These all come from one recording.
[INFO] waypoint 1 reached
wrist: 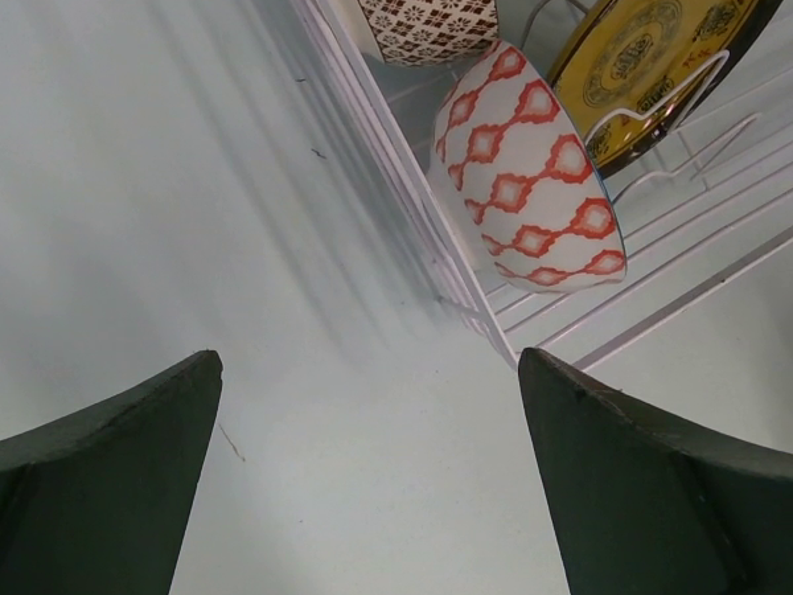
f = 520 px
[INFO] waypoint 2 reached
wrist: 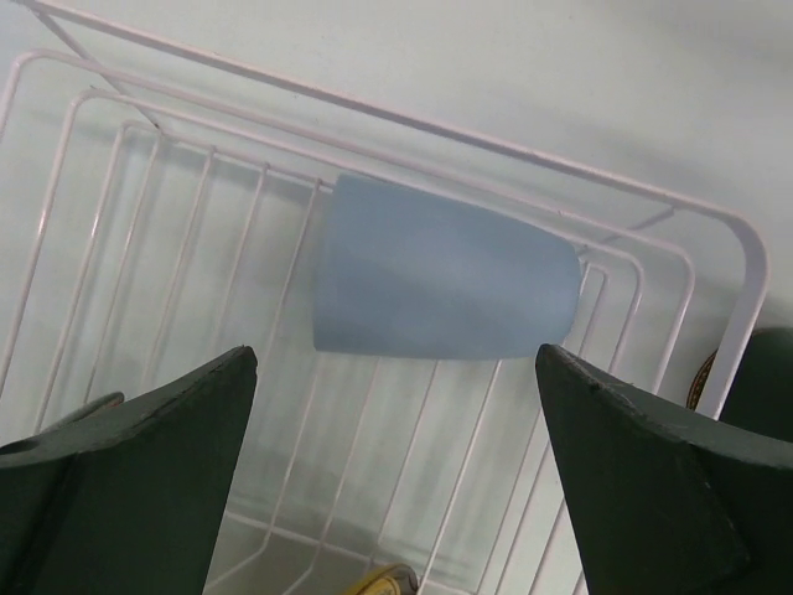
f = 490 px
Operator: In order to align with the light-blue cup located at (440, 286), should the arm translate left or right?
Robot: Right.
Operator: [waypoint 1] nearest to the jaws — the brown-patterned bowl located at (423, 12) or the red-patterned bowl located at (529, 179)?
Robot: The red-patterned bowl.
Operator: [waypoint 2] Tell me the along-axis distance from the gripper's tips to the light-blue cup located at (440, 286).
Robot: Roughly 4.5 cm.
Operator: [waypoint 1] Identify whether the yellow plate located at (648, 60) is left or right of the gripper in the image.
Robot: Right.
